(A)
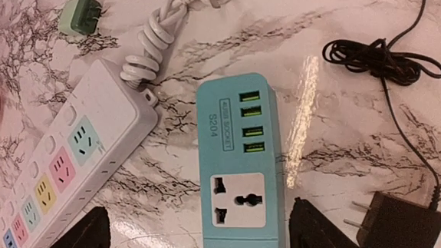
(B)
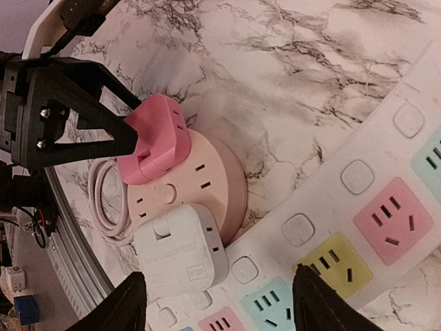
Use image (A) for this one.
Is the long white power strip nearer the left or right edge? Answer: Left
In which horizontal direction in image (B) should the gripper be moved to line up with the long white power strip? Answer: Right
